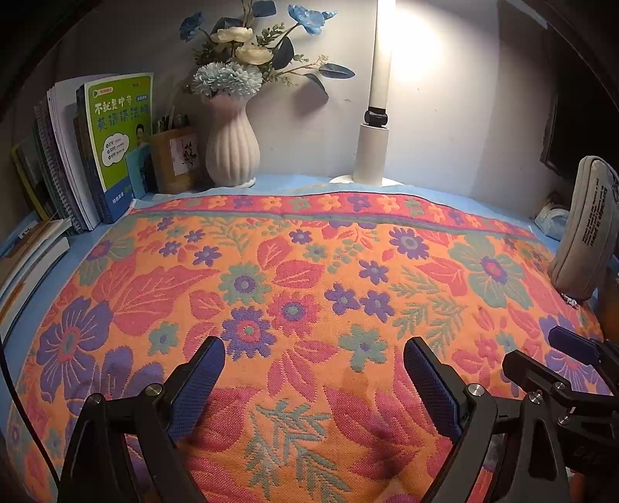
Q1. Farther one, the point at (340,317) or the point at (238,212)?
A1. The point at (238,212) is further away.

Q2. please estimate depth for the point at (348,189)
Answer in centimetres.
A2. Maybe 30.2 cm.

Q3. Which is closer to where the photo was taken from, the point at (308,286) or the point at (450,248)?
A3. The nearer one is the point at (308,286).

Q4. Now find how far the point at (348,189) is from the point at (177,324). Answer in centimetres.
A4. Looks like 25.8 cm.

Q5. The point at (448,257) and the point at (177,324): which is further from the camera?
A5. It would be the point at (448,257).

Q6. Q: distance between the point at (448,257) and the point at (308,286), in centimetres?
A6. Estimated: 16.6 cm.

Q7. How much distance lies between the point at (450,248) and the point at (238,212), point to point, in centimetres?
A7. It comes to 26.7 cm.

